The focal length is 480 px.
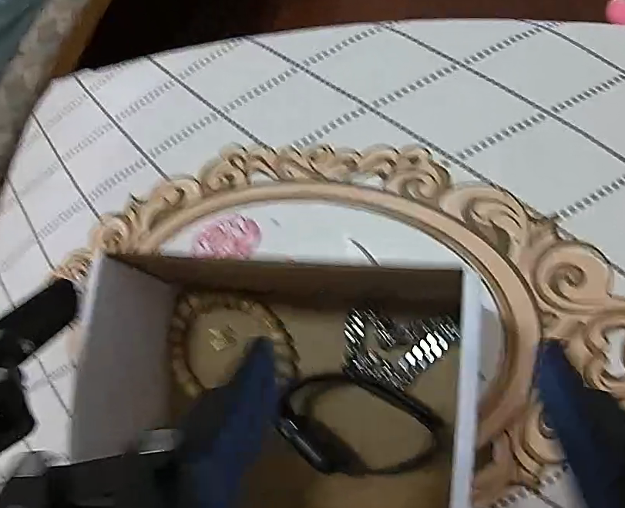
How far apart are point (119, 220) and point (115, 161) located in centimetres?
5.1

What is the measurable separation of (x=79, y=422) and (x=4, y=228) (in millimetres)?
261

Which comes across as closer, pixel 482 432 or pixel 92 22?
pixel 482 432

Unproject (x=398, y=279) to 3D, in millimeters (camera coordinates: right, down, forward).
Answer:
(33, 10, 185)

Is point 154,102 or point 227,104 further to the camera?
point 154,102

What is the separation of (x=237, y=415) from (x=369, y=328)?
14.5 centimetres

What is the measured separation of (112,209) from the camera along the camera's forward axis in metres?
0.324

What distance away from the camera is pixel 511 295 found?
21.8cm

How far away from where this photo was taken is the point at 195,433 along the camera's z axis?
89mm

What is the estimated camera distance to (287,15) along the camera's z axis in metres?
0.943

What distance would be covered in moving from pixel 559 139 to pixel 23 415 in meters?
0.271

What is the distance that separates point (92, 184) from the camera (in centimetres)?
34.0

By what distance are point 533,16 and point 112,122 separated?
0.785 metres

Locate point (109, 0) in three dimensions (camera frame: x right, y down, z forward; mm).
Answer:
(-355, -400, 653)

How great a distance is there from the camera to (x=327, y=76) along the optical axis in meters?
0.294

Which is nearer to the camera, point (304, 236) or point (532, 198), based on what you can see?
point (532, 198)

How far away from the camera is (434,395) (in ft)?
0.706

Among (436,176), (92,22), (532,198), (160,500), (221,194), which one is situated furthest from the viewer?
(92,22)

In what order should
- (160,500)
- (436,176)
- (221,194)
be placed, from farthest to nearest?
(221,194), (436,176), (160,500)

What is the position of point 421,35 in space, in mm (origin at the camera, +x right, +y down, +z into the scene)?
(67, -143, 281)

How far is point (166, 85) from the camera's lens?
34.5cm

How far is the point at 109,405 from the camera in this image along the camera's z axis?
0.222 metres

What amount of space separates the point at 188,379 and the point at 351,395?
0.309 feet
